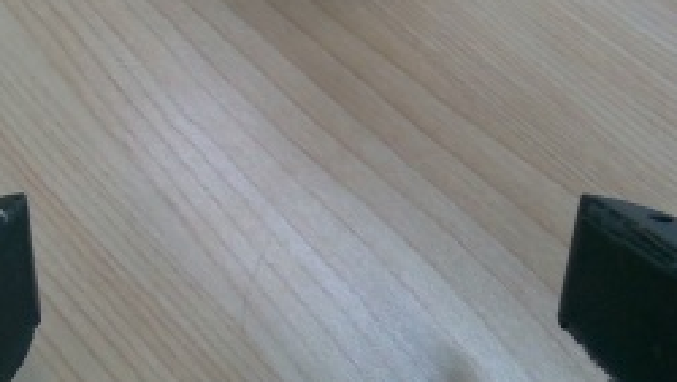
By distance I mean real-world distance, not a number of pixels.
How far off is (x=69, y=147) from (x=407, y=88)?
0.313ft

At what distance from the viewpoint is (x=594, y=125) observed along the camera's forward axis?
0.551 ft

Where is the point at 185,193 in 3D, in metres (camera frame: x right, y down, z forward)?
(-0.039, 0.001, 0.148)

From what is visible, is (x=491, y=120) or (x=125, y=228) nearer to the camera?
(x=125, y=228)

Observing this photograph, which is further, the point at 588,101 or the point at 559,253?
the point at 588,101

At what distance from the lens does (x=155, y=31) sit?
0.572 ft

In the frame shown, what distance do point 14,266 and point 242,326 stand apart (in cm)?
6.2

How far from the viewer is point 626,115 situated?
0.170 meters

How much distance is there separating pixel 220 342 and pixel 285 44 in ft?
0.297

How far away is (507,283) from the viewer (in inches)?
5.64

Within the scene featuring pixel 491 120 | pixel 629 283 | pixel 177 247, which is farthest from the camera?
pixel 491 120

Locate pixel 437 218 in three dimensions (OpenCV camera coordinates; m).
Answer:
(0.023, 0.007, 0.150)

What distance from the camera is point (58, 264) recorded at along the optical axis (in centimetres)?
13.5

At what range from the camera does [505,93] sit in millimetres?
171

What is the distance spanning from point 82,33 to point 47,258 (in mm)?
76

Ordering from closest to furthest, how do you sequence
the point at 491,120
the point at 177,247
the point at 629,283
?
the point at 629,283
the point at 177,247
the point at 491,120

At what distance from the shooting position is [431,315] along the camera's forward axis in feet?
0.451

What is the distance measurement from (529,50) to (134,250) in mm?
125

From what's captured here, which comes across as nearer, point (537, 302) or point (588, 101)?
point (537, 302)

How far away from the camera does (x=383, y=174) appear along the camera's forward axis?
155mm

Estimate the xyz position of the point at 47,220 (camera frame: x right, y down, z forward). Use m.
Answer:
(-0.074, 0.008, 0.140)

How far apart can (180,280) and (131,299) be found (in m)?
0.012

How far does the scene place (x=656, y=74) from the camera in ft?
0.585
